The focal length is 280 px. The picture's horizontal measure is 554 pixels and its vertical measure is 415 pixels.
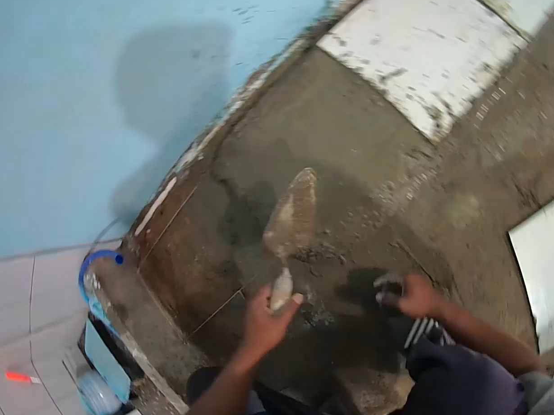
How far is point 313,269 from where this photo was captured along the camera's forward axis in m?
0.650

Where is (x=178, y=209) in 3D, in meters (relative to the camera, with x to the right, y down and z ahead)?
(-0.289, 0.008, 0.784)

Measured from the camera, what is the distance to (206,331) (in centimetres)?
80.9

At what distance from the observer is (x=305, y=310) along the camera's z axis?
26.22 inches

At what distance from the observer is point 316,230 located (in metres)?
0.587

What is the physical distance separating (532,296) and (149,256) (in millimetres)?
1118

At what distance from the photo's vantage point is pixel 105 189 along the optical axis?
0.630 meters

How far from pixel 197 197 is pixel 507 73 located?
0.864 m

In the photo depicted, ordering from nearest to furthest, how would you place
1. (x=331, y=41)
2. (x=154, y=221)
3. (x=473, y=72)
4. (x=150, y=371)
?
(x=473, y=72) → (x=331, y=41) → (x=150, y=371) → (x=154, y=221)

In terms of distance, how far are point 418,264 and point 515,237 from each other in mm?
244

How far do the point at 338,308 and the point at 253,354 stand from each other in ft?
0.961

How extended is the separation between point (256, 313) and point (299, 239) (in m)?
0.155

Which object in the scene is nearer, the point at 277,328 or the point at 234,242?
the point at 277,328

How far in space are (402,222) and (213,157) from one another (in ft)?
1.632

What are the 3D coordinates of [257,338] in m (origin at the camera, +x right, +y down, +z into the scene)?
(-0.036, 0.218, 0.426)

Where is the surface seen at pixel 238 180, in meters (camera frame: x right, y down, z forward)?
(-0.092, -0.064, 0.663)

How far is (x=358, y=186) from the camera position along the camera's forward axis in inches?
21.96

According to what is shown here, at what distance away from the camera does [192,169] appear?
0.762 metres

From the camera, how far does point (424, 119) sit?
1.601ft

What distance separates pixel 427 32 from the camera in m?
0.461

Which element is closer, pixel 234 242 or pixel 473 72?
pixel 473 72

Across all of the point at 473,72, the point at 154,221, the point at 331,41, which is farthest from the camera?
the point at 154,221

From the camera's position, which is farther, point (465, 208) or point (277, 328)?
point (465, 208)
